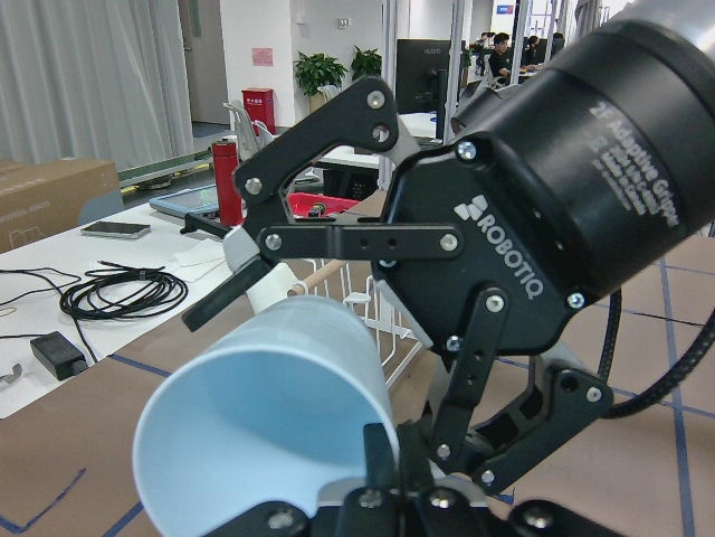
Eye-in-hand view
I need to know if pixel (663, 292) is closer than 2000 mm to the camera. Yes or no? yes
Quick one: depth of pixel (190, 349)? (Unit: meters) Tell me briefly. The distance between the lens and pixel (190, 349) is 0.74 m.
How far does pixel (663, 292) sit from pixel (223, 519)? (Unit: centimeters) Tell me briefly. The straight-line distance between pixel (223, 519) and pixel (663, 292) is 97 cm.
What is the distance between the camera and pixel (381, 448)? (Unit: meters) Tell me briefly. Pixel (381, 448) has a depth from the camera of 0.14 m.
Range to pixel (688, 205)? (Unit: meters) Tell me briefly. Pixel (688, 205) is at a depth of 0.15 m.
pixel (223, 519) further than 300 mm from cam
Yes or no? no
